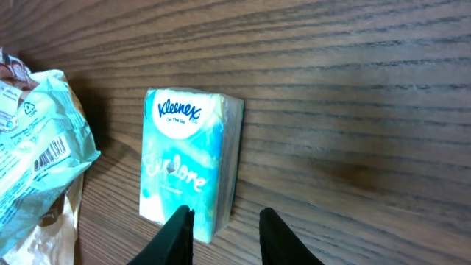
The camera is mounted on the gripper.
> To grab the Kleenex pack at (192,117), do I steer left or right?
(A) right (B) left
(B)
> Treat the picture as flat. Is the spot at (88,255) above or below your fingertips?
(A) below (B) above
(A)
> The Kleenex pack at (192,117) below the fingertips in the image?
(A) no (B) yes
(A)
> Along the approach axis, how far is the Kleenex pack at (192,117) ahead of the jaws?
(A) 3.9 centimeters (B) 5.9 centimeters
(A)
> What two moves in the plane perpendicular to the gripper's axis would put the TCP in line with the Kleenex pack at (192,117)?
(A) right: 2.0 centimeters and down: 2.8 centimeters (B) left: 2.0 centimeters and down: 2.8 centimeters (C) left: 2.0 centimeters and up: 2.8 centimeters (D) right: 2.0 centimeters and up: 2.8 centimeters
(C)
